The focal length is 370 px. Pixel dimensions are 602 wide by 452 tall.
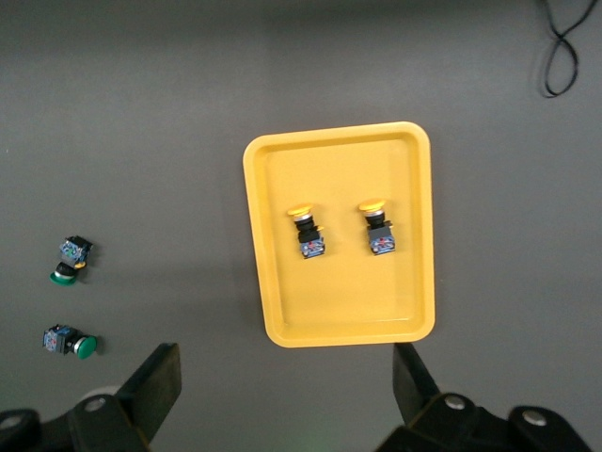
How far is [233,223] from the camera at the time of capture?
583 mm

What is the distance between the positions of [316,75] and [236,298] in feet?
1.22

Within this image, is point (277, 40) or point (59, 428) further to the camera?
point (277, 40)

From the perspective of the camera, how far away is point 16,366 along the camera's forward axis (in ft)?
2.23

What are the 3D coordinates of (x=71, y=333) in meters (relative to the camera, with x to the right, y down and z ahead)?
(-0.410, 0.187, 0.635)

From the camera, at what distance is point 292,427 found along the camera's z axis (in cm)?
65.4

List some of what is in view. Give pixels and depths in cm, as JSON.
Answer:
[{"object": "buttons", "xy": [307, 233], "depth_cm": 54.1}]

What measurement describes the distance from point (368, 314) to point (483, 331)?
0.19 metres

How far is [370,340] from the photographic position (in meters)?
0.58

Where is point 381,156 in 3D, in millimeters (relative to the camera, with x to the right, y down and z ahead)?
(115, -104, 538)

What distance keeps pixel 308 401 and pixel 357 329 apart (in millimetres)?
171

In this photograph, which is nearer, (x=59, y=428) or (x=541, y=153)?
(x=59, y=428)

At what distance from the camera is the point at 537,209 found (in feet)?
1.76

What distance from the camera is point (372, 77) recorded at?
20.40 inches

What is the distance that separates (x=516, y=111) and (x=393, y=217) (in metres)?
0.23

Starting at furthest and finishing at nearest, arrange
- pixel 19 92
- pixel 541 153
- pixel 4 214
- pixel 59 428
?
pixel 4 214
pixel 19 92
pixel 541 153
pixel 59 428

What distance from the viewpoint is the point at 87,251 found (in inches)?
23.95

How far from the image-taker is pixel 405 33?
502 mm
